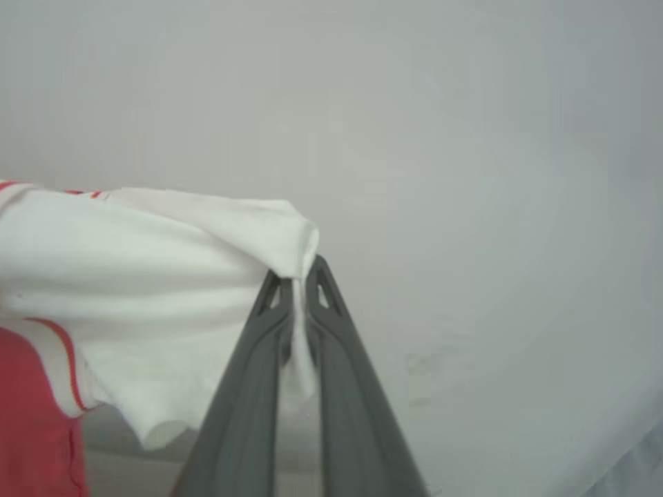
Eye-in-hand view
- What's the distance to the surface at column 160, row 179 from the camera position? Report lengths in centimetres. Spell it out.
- thirty-six centimetres
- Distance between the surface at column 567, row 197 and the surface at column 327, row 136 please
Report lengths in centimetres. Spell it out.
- thirty-two centimetres
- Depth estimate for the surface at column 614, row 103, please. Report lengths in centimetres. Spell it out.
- thirty-seven centimetres
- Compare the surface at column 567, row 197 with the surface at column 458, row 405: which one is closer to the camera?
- the surface at column 567, row 197
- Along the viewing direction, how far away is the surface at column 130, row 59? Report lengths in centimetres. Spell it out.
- thirty-one centimetres
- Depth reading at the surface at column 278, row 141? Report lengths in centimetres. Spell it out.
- thirty-seven centimetres
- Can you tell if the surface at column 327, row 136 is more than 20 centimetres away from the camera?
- yes
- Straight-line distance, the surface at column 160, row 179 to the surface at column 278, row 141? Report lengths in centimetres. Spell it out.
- fourteen centimetres
